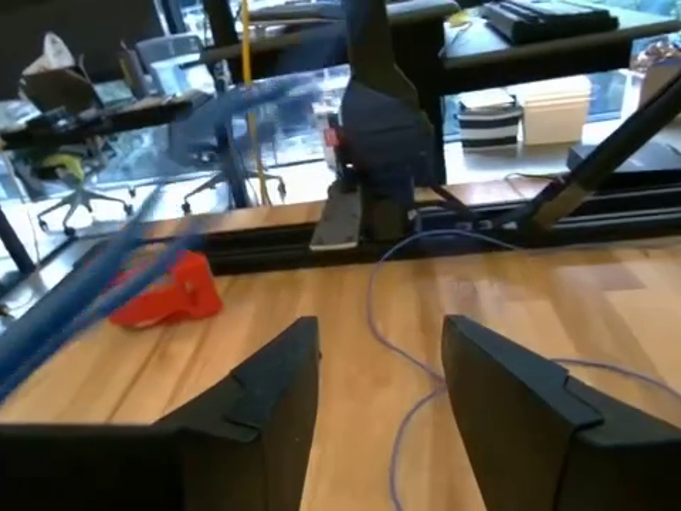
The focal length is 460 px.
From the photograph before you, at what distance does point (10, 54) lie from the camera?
116.63 inches

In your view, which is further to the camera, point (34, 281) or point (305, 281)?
point (34, 281)

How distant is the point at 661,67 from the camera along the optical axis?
2766 mm

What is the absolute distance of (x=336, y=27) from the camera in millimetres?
780

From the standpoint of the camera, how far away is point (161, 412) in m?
0.342

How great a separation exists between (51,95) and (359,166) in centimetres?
208.2

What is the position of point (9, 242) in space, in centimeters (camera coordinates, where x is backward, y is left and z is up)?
(-248.8, 185.1, 7.6)

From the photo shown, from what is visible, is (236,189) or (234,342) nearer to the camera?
(234,342)

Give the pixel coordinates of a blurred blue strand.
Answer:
(84,304)

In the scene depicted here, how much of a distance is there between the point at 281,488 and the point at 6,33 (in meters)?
3.874

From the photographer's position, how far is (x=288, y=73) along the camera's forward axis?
2.676 ft

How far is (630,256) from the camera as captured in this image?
1.374ft

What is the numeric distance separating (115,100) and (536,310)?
79.51 inches

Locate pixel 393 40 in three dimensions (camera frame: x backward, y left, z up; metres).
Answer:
(-0.769, -0.088, 0.359)

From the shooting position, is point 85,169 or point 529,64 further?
point 85,169

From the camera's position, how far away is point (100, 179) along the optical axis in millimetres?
3282

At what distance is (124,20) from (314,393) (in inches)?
138.55

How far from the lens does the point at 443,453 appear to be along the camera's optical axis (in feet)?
0.908
